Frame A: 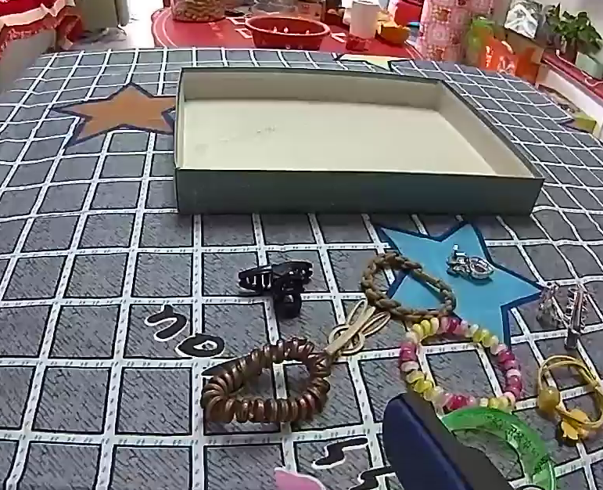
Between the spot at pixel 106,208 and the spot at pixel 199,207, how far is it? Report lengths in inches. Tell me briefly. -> About 2.6 inches apart.
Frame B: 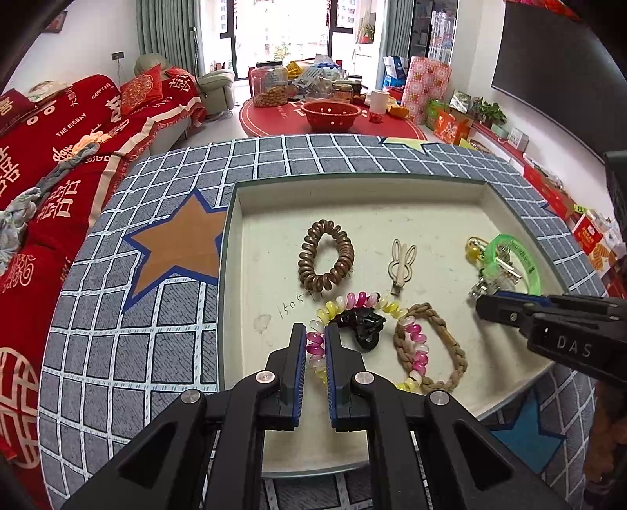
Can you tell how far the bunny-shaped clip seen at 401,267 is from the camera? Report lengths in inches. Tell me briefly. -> The depth is 7.1 inches.
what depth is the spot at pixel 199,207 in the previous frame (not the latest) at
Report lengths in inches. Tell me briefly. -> That's 12.5 inches.
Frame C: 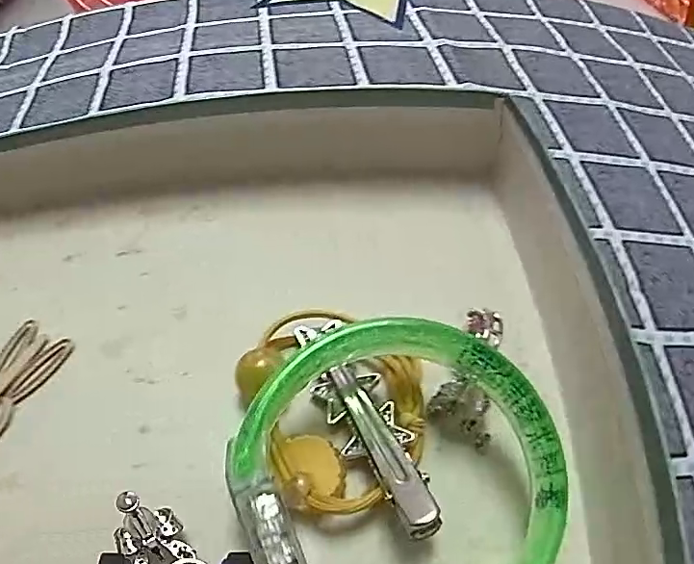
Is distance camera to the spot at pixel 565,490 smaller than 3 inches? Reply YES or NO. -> NO
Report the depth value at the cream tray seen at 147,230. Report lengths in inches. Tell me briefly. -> Somewhere near 7.4 inches.
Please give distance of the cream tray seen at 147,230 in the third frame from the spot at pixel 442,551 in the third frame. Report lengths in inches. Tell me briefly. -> That's roughly 5.2 inches.
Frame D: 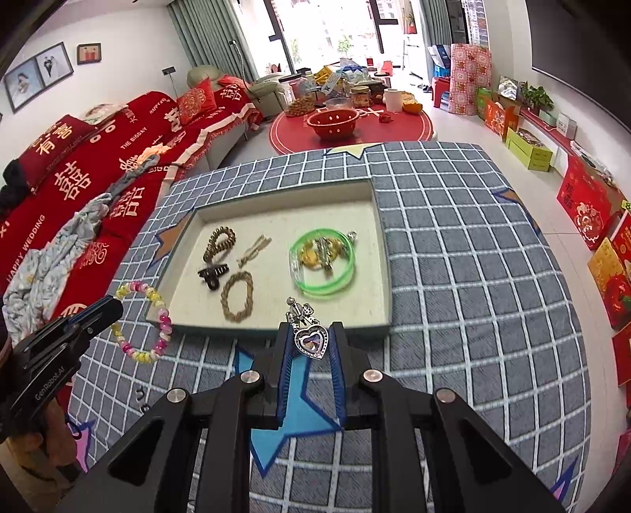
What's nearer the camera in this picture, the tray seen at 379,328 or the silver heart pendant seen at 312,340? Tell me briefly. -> It looks like the silver heart pendant is nearer.
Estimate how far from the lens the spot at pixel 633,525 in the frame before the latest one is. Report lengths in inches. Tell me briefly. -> Roughly 4.5 inches.
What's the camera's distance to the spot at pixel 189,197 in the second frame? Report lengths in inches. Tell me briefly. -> It's roughly 9.5 inches from the lens.
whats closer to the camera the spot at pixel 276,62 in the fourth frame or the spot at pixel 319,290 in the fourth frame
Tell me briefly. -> The spot at pixel 319,290 in the fourth frame, by the look of it.
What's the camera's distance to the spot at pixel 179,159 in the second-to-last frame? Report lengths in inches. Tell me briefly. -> Close to 7.5 inches.
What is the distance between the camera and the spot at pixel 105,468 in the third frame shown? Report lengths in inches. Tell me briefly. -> Approximately 5.2 inches.
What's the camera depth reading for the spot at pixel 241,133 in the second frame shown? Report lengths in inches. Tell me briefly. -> 65.1 inches.
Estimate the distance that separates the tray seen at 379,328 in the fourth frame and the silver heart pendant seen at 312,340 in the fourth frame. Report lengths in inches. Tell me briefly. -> My estimate is 3.7 inches.
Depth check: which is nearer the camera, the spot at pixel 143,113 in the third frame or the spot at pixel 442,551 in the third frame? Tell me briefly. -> The spot at pixel 442,551 in the third frame is closer to the camera.
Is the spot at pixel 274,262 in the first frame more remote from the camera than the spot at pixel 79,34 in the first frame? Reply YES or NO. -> NO
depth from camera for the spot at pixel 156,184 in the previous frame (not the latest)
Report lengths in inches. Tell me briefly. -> It's about 7.7 inches away.
